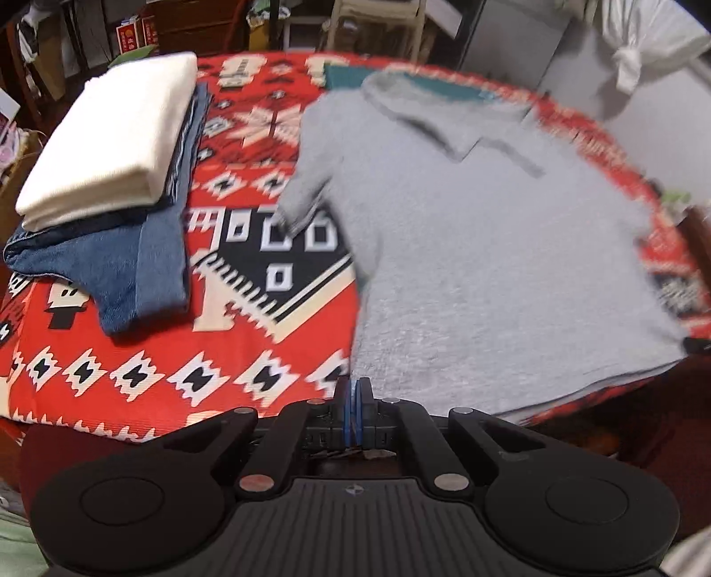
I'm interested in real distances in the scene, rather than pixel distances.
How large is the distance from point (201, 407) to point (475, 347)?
17.9cm

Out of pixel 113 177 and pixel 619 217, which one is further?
pixel 619 217

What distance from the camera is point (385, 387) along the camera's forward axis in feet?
0.636

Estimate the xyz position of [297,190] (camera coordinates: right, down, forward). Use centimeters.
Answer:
(-4.3, -8.7, 22.8)

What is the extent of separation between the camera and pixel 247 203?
0.247m

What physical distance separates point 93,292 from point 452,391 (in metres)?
0.242

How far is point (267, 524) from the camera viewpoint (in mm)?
48

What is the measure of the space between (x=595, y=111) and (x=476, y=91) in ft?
4.401

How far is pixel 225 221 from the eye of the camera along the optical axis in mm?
236

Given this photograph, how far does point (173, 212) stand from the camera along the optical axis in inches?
8.09

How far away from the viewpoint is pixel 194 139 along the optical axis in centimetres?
25.1

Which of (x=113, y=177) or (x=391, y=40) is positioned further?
(x=391, y=40)

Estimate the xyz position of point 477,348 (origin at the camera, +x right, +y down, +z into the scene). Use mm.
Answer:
(83, 26, 215)

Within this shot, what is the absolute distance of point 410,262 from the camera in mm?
237

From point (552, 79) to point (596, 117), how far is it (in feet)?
1.337

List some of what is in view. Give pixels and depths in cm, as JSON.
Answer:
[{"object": "cream garment", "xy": [111, 137], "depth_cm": 17.2}, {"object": "grey polo shirt", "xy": [489, 248], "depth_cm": 25.9}, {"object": "blanket", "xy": [249, 310], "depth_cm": 20.7}]

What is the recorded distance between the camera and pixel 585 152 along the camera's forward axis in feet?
1.364

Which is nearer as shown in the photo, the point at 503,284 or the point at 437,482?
the point at 437,482
